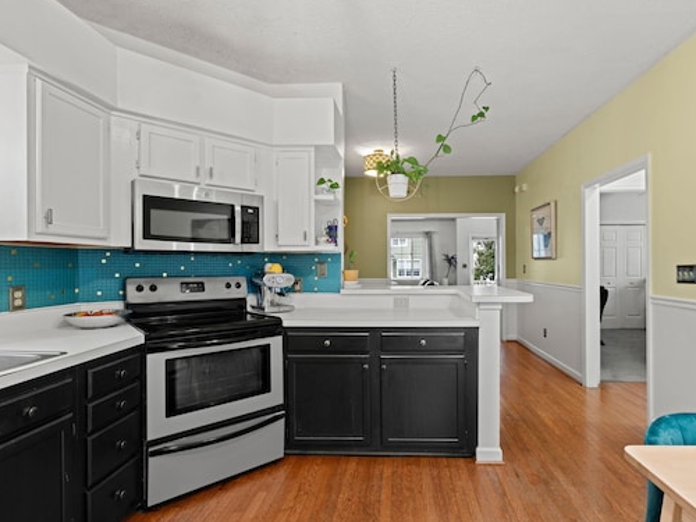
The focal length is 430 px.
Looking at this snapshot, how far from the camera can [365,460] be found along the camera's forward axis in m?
2.72

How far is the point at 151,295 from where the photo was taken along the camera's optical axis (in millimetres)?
2901

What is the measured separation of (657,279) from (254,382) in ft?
9.20

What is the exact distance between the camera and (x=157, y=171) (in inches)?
108

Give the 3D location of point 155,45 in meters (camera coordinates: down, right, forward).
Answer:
(-1.40, -1.24, 2.96)

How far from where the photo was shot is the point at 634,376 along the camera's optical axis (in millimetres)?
4456

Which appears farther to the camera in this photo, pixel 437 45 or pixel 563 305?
pixel 563 305

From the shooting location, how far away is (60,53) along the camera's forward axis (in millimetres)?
2217

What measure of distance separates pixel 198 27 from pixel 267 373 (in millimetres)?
2110

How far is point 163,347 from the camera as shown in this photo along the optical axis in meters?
2.30

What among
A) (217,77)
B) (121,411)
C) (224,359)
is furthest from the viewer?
(217,77)

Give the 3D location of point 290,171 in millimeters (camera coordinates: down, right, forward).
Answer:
(-647, -411, 3216)

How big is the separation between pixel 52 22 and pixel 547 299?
517 cm

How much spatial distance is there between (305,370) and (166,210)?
1309mm

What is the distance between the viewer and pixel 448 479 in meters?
2.43

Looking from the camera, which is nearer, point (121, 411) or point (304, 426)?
point (121, 411)

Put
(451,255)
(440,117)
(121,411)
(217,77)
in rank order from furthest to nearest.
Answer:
(451,255)
(440,117)
(217,77)
(121,411)

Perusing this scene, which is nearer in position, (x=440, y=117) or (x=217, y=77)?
(x=217, y=77)

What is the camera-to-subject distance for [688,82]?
8.37 feet

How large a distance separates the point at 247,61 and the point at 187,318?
5.88 ft

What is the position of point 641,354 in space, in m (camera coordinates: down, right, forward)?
(1.25, 3.93, 5.48)

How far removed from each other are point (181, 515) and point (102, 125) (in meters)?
2.11

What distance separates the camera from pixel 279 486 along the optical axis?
2.43 m
